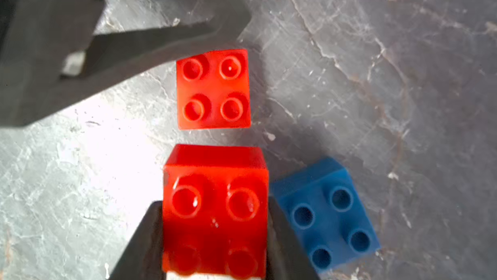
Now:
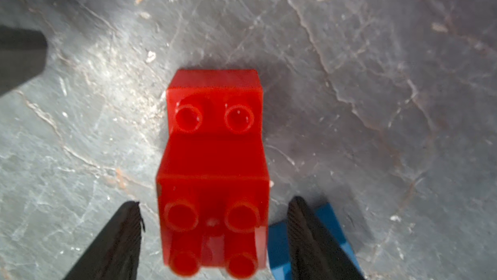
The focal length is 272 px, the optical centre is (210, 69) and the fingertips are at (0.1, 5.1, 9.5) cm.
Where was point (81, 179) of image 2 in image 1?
[106, 133]
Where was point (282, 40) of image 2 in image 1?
[275, 8]
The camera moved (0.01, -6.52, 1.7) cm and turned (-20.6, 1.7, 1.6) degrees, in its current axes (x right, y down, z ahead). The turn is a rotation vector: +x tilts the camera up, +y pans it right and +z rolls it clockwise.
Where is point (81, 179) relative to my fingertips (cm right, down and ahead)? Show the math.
Match in image 1: (106, 133)
Lens distortion: small
With the camera's turn undone = (106, 133) rotated by (20.6, -1.7, -1.6) degrees = (99, 37)
Parallax in y = 37 - 179 = -142 px
Pixels from centre = 37 - 69 = -32 px
Depth = (focal length * move down - pixels from centre * move ahead) / parallax = (272 * (-6.52) - (-32) * 1.7) / (-142) = (-1773.44 - (-54.4)) / (-142) = -1719.04 / (-142) = 12.1 cm
Right of the camera ≈ -5.7 cm
Down from the camera ≈ 4.6 cm
From the fingertips = (right, down, depth) - fingertips = (-5.7, 4.6, 12.1) - (0.1, 5.1, 9.5) = (-5.8, -0.5, 2.6) cm
Between the fingers? no
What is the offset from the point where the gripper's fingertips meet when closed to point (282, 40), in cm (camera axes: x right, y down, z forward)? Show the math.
Match in image 1: (275, 8)
Lens distortion: small
With the camera's turn undone = (275, 8) rotated by (20.6, -1.7, -1.6) degrees = (273, -110)
Parallax in y = -110 - 40 = -150 px
Pixels from centre = -110 - 69 = -179 px
Depth = (focal length * move down - pixels from centre * move ahead) / parallax = (272 * (-6.52) - (-179) * 1.7) / (-150) = (-1773.44 - (-304.3)) / (-150) = -1469.14 / (-150) = 9.8 cm
Right of the camera = (x - centre x) * depth / focal length = (282 - 210) * 9.8 / 272 = 2.6 cm
Down from the camera = (y - centre y) * depth / focal length = (40 - 69) * 9.8 / 272 = -1.0 cm
From the fingertips = (right, down, depth) - fingertips = (2.6, -1.0, 9.8) - (0.1, 5.1, 9.5) = (2.5, -6.1, 0.3) cm
Between the fingers? no
